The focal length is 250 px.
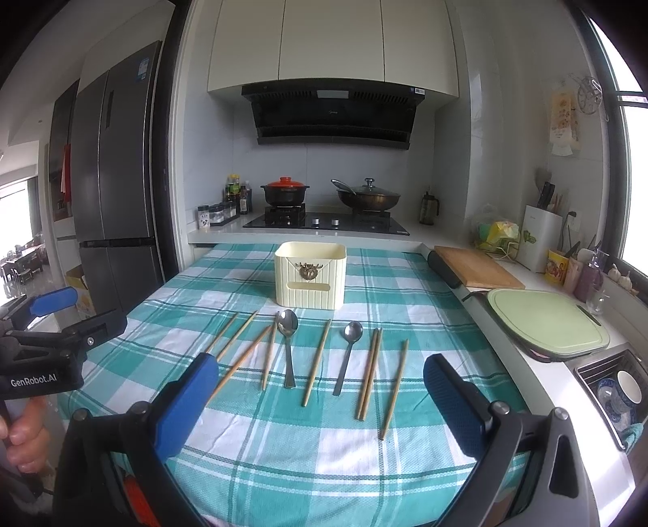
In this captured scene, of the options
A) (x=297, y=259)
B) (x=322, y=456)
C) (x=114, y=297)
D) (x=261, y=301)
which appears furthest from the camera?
(x=114, y=297)

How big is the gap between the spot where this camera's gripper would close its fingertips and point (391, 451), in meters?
0.241

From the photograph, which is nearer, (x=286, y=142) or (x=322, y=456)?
(x=322, y=456)

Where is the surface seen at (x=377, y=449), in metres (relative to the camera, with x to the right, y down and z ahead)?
(0.074, 0.217, 0.261)

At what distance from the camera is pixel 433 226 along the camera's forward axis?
4.234 ft

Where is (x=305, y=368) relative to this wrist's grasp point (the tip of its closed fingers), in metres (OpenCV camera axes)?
(-0.025, 0.115, 0.279)

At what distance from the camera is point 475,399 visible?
7.2cm

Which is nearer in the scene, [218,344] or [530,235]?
[218,344]

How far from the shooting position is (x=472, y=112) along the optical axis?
0.765 meters

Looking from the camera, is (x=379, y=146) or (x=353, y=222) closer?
(x=353, y=222)

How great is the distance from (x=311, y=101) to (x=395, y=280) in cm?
103.6

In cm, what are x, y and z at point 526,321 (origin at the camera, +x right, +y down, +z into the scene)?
(44.1, 8.7, 38.9)

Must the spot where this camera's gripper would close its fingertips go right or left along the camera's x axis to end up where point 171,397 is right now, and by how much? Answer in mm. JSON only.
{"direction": "left", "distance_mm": 57}

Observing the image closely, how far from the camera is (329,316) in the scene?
55.8 cm

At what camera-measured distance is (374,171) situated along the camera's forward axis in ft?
4.551

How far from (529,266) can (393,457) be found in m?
0.924

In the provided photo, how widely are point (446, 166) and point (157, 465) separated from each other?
1463 millimetres

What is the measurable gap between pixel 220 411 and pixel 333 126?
4.514ft

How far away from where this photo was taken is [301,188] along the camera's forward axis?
1.196 meters

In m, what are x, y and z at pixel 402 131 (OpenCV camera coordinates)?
(0.462, -0.830, 1.155)

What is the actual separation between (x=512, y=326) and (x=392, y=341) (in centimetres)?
25.5

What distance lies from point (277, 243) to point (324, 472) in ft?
2.897

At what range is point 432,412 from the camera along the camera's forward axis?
0.310m

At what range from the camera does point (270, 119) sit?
3.801 ft

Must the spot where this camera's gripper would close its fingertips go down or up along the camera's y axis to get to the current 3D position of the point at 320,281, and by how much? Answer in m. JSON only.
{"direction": "up", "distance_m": 0.034}

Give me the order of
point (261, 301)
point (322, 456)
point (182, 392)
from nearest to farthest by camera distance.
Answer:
1. point (182, 392)
2. point (322, 456)
3. point (261, 301)

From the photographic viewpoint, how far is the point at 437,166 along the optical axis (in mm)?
1250
